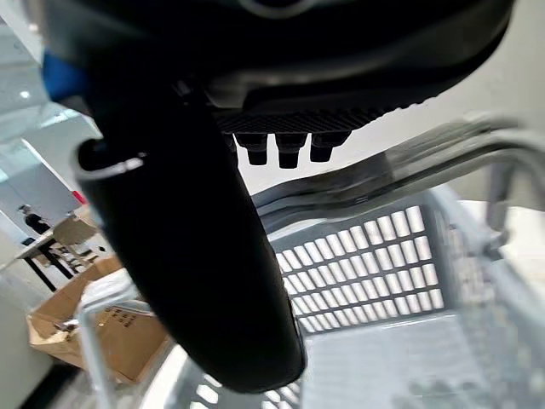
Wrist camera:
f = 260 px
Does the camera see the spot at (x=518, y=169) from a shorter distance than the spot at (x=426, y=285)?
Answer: yes
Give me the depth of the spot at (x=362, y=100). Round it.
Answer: 0.06 metres
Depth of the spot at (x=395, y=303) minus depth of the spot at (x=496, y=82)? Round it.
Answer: -0.09 metres
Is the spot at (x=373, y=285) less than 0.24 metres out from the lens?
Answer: no
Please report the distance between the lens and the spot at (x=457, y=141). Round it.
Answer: 0.11 metres
